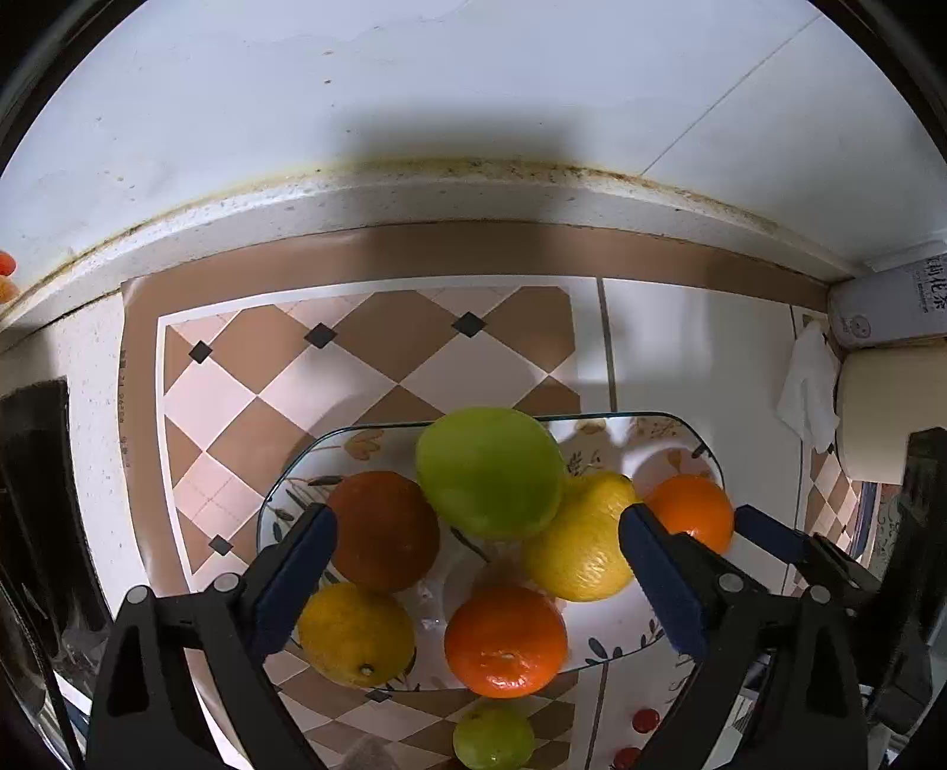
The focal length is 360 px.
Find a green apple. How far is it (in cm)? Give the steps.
Location: (491, 469)
Edge pixels: (417, 471), (565, 475)
Apparent size = √((565 - 417)² + (475 - 471)²) = 148 px
Actual size ≈ 5.9 cm
Distance = focal length · actual size / apparent size = 360 · 5.9 / 148 = 14.4 cm
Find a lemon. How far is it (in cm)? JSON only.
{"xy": [573, 560], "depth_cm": 14.1}
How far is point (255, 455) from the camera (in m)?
0.181
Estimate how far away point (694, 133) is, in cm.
11.7
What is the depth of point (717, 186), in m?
0.162
